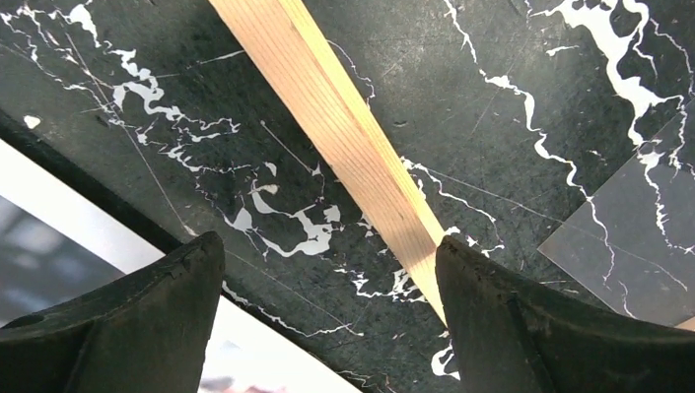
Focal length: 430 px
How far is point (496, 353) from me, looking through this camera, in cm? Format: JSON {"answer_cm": 10}
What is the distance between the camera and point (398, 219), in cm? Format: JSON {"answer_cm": 15}
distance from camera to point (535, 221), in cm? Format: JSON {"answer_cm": 19}
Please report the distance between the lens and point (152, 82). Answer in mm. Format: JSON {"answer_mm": 128}
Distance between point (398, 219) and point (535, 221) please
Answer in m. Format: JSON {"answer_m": 0.07}
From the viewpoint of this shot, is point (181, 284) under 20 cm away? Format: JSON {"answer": true}
